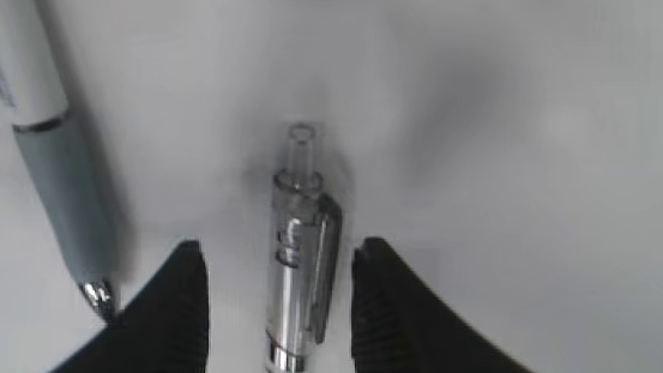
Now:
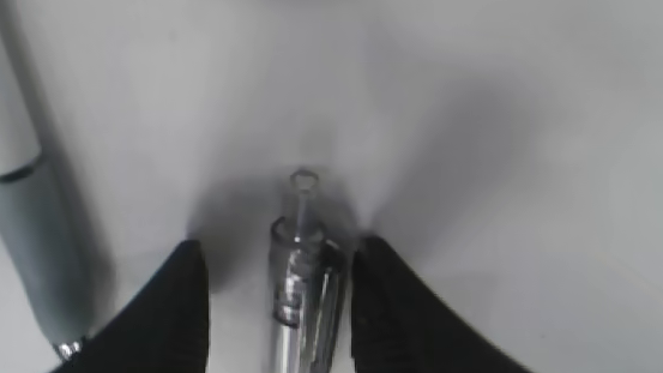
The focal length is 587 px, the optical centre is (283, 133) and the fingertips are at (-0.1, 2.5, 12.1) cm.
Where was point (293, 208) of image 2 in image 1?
[293, 158]
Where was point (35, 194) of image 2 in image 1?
[63, 145]
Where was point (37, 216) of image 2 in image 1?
[66, 164]
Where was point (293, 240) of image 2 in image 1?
[293, 186]
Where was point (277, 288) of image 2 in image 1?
[279, 232]
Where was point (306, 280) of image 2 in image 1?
[305, 223]
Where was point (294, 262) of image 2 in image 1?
[295, 207]
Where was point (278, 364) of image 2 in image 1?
[281, 304]
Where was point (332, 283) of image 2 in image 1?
[329, 231]
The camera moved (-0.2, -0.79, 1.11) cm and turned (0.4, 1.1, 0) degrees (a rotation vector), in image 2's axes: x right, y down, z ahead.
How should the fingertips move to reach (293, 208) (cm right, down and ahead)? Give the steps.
In image 1: (293, 158)
Lens distortion: small
Without the rotation = (293, 158) rotated by (-0.4, -1.1, 0) degrees = (282, 162)
Shift in y = 162 − 208 = -46 px
Pixels from centre = 162 − 133 = 29 px
Depth = (focal length × move down − pixels from centre × move ahead) ÷ shift = (587 × (-0.79) − 29 × 1.11) ÷ (-46) = (-463.73 − 32.19) ÷ (-46) = -495.92 ÷ (-46) = 10.8 cm
Right of the camera = (x − centre x) × depth ÷ focal length = (293 − 283) × 10.8 ÷ 587 = 0.2 cm
Down from the camera = (y − centre y) × depth ÷ focal length = (208 − 133) × 10.8 ÷ 587 = 1.4 cm
From the fingertips = (right, down, depth) − fingertips = (0.2, 1.4, 10.8) − (-0.1, 2.5, 12.1) = (0.3, -1.1, -1.3) cm
Between the fingers? maybe
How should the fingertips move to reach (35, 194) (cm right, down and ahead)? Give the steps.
In image 1: (63, 145)
Lens distortion: small
Without the rotation = (63, 145) rotated by (-0.4, -1.1, 0) degrees = (50, 149)
Shift in y = 149 − 194 = -45 px
Pixels from centre = 149 − 133 = 16 px
Depth = (focal length × move down − pixels from centre × move ahead) ÷ shift = (587 × (-0.79) − 16 × 1.11) ÷ (-45) = (-463.73 − 17.76) ÷ (-45) = -481.49 ÷ (-45) = 10.7 cm
Right of the camera = (x − centre x) × depth ÷ focal length = (35 − 283) × 10.7 ÷ 587 = -4.5 cm
Down from the camera = (y − centre y) × depth ÷ focal length = (194 − 133) × 10.7 ÷ 587 = 1.1 cm
From the fingertips = (right, down, depth) − fingertips = (-4.5, 1.1, 10.7) − (-0.1, 2.5, 12.1) = (-4.4, -1.4, -1.4) cm
Between the fingers? no
